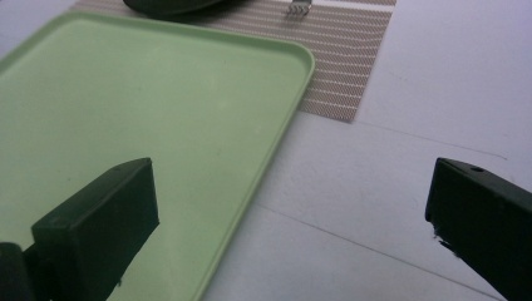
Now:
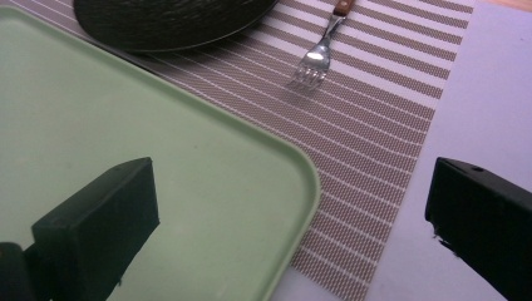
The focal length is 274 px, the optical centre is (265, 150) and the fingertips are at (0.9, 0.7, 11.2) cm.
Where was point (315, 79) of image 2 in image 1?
[303, 11]
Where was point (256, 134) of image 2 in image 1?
[266, 44]
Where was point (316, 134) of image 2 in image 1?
[307, 41]
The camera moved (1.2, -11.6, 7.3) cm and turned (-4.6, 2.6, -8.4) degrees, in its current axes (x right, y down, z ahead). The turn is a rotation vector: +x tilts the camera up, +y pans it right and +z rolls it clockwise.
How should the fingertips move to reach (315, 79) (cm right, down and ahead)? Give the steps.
Same point in image 1: (303, 11)
Lens distortion: small
Without the rotation = (303, 11) rotated by (4.6, -2.6, 8.4) degrees = (314, -10)
Parallax in y = -10 - 79 = -89 px
Pixels from centre = -10 - 150 = -160 px
Depth = (focal length * move down - pixels from centre * move ahead) / parallax = (274 * (-11.6) - (-160) * 7.3) / (-89) = (-3178.4 - (-1168)) / (-89) = -2010.4 / (-89) = 22.6 cm
Right of the camera = (x - centre x) * depth / focal length = (315 - 265) * 22.6 / 274 = 4.1 cm
Down from the camera = (y - centre y) * depth / focal length = (79 - 150) * 22.6 / 274 = -5.9 cm
From the fingertips = (right, down, depth) - fingertips = (4.1, -5.9, 22.6) - (0.9, 0.7, 11.2) = (3.2, -6.6, 11.4) cm
Is that point where the fingertips would close? no
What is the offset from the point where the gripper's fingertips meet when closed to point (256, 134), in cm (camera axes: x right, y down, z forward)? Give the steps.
Same point in image 1: (266, 44)
Lens distortion: small
Without the rotation = (266, 44) rotated by (4.6, -2.6, 8.4) degrees = (271, 18)
Parallax in y = 18 - 134 = -116 px
Pixels from centre = 18 - 150 = -132 px
Depth = (focal length * move down - pixels from centre * move ahead) / parallax = (274 * (-11.6) - (-132) * 7.3) / (-116) = (-3178.4 - (-963.6)) / (-116) = -2214.8 / (-116) = 19.1 cm
Right of the camera = (x - centre x) * depth / focal length = (256 - 265) * 19.1 / 274 = -0.6 cm
Down from the camera = (y - centre y) * depth / focal length = (134 - 150) * 19.1 / 274 = -1.1 cm
From the fingertips = (right, down, depth) - fingertips = (-0.6, -1.1, 19.1) - (0.9, 0.7, 11.2) = (-1.5, -1.8, 7.9) cm
Is that point where the fingertips would close? no
